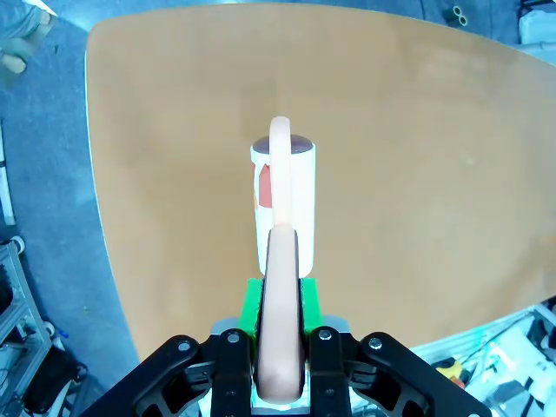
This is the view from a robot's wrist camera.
**Question:** What's the front-to-back distance from the spot at pixel (474,221) to the spot at pixel (21,84), relative to the camera?
**Answer:** approx. 17.7 in

**Question:** For the log: distance between the spot at pixel (474,221) and the spot at pixel (79,298)?
**Answer:** approx. 61.0 in

**Question:** What's the depth of the spot at pixel (79,298) in this frame?
**Answer:** approx. 49.3 in

**Question:** Please tell me the depth of the spot at pixel (77,50) as seen from the camera.
**Answer:** approx. 37.6 in

**Question:** depth from camera for the spot at pixel (158,161)
**Answer:** approx. 15.5 in

**Question:** Roughly how far is the spot at pixel (158,161) from the spot at pixel (21,84) in the actual scene?
**Answer:** approx. 46.8 in

**Question:** Compute the depth of the spot at pixel (499,106) in camera coordinates.
**Answer:** approx. 16.9 in

